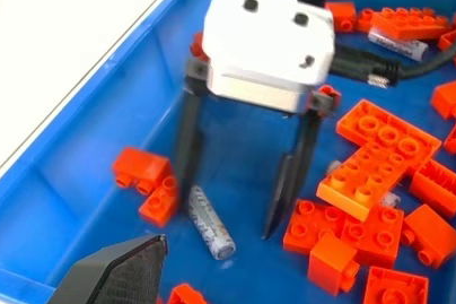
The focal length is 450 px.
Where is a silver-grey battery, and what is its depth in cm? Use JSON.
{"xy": [215, 234], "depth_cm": 23.6}
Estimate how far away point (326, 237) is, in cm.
21.7
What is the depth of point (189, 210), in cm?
25.0
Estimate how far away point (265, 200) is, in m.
0.261
